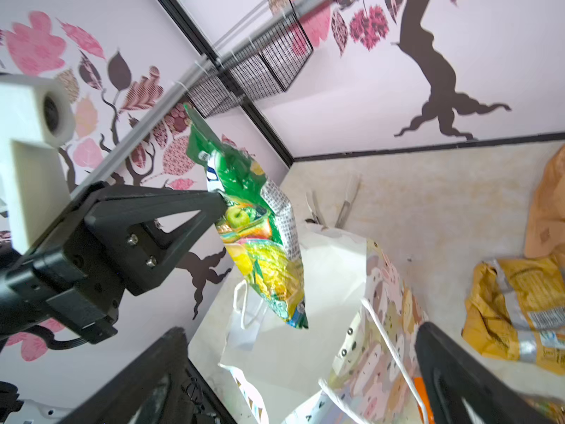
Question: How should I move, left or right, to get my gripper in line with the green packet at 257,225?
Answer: Left.

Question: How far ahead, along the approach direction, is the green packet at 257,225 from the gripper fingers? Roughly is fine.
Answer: 0.08 meters.

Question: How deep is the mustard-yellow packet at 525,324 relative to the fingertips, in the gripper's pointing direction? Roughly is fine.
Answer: 0.15 meters.

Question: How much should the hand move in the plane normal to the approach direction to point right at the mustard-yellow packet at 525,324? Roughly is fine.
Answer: 0.30 meters to the right and 0.19 meters down.

